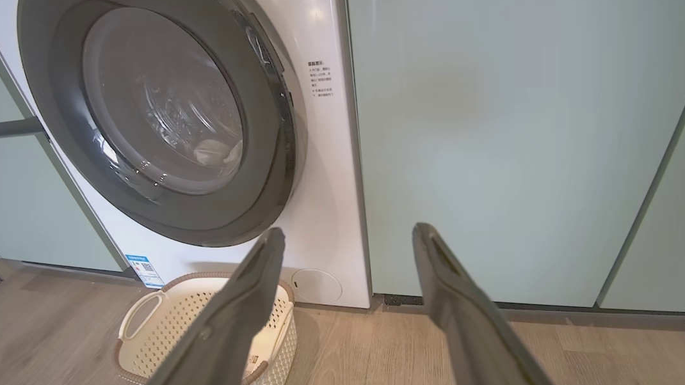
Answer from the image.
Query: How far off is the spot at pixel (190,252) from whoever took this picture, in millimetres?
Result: Roughly 667 mm from the viewpoint.
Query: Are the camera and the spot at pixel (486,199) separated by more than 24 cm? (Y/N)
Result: Y.
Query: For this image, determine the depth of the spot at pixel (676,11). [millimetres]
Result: Maybe 300 mm.
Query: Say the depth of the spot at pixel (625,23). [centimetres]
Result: It's roughly 31.6 cm from the lens.
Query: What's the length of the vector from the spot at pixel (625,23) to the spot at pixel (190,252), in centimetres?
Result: That's roughly 78.1 cm.
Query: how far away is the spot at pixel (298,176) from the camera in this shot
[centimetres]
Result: Estimated at 50.5 cm.
